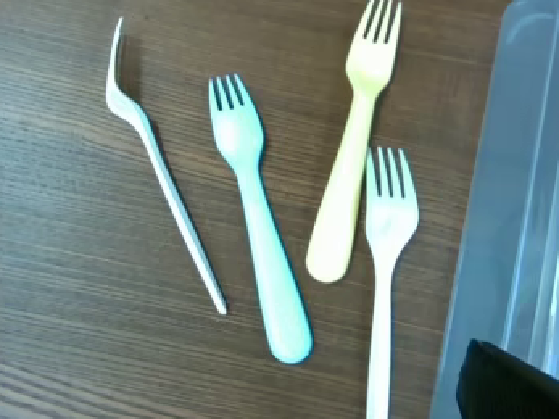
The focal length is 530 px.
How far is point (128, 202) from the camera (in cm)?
28.3
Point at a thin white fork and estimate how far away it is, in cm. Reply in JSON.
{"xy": [392, 203], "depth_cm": 26.8}
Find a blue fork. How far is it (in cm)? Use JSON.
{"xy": [234, 113], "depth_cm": 27.9}
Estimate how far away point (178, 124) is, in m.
0.290
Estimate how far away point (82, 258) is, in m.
0.278
